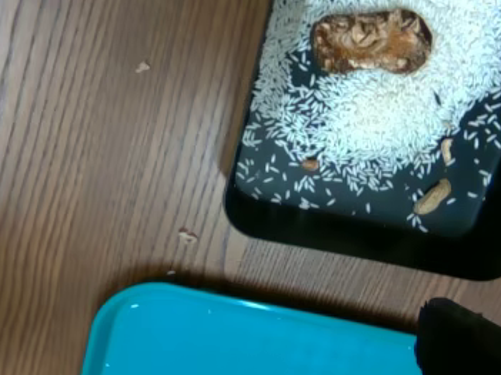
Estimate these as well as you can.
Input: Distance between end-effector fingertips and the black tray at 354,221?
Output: 9.4 in
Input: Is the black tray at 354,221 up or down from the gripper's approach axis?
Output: down
